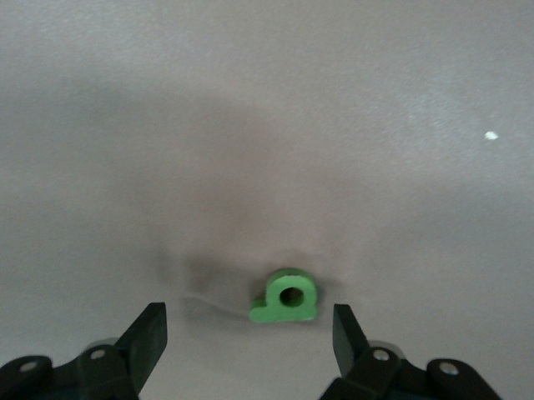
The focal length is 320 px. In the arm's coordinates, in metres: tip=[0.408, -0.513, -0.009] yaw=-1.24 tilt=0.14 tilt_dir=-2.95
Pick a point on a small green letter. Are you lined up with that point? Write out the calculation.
Small green letter: pixel (286, 297)
Where the gripper would land: (249, 325)
Gap right in the picture ≈ 0.018 m
Gap up in the picture ≈ 0.017 m
Picture right, in the arm's axes = (cos(yaw), sin(yaw)) = (cos(-1.24), sin(-1.24)) = (0.325, -0.946)
Picture up, in the arm's axes = (-sin(yaw), cos(yaw)) = (0.946, 0.325)
Move = gap right × picture right + gap up × picture up = 0.018 × (0.325, -0.946) + 0.017 × (0.946, 0.325) = (0.022, -0.012) m
New position = tip + move = (0.408, -0.513) + (0.022, -0.012) = (0.430, -0.525) m
Length of the move = √(0.022² + (-0.012)²) = 0.025 m
Lined up (within 0.02 m)? 0.025 ≥ 0.02, so no
